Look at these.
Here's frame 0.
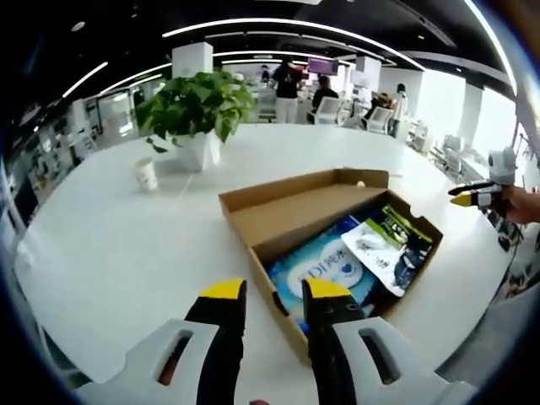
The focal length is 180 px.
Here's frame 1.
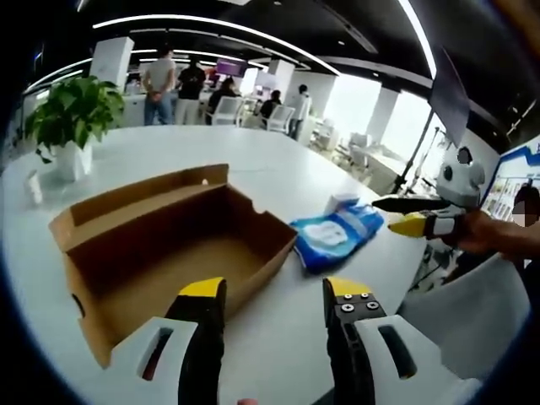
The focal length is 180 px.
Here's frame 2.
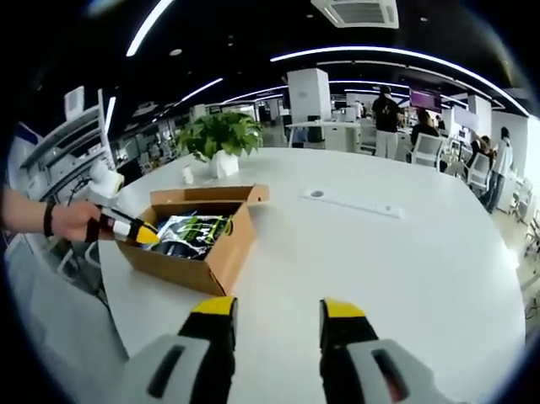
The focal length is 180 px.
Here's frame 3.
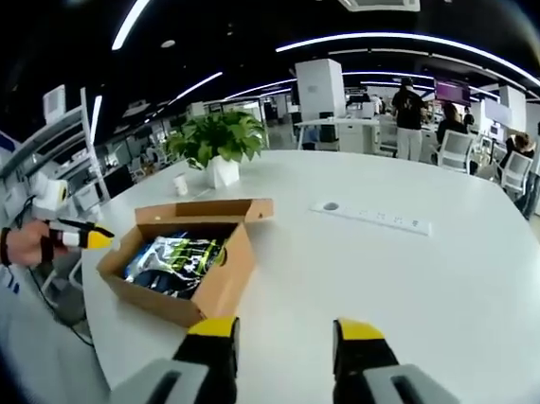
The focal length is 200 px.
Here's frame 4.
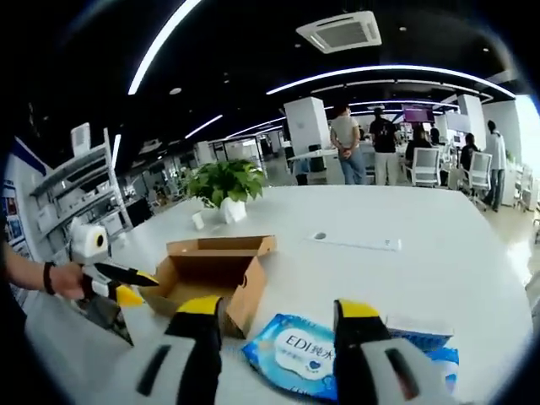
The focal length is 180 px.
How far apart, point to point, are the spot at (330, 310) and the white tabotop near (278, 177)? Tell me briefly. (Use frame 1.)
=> About 53.5 cm apart.
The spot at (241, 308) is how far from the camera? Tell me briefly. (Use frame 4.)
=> The camera is 27.5 cm from the spot at (241, 308).
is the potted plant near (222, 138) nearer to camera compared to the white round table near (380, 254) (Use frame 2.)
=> no
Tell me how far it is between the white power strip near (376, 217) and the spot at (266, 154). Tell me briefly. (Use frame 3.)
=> Straight line: 85.0 cm.
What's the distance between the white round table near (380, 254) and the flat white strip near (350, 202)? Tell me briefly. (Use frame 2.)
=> Roughly 19.7 cm in a straight line.
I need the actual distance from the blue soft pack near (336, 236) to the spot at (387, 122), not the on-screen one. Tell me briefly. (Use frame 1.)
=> Close to 521.1 cm.
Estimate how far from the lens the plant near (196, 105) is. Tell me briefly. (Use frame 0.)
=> Around 35.8 cm.
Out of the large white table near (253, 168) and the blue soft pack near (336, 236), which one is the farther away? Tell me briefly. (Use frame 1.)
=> I'd go with the large white table.
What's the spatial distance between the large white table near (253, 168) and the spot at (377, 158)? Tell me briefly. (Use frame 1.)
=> The distance is about 228.7 cm.
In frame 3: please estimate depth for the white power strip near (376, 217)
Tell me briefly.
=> It's 39.9 cm away.
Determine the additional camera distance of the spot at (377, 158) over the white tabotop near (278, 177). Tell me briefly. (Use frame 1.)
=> Around 162.4 cm, I think.
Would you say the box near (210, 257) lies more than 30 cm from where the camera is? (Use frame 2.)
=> no
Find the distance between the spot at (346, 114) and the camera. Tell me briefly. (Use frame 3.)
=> That's 469.0 cm.
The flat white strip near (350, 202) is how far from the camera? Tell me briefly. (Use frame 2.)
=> Looks like 45.2 cm.
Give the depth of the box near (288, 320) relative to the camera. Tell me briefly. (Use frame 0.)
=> Maybe 13.8 cm.
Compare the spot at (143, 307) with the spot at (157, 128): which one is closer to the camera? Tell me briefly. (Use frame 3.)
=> That would be the spot at (143, 307).
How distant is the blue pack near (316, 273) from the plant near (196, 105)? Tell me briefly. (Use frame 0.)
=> roughly 43.2 cm
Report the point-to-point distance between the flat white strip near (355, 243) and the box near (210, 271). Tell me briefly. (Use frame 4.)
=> Straight line: 40.1 cm.
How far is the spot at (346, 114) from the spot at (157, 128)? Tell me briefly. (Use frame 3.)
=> approx 540.9 cm
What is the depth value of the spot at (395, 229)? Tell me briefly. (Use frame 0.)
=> 24.7 cm or so.
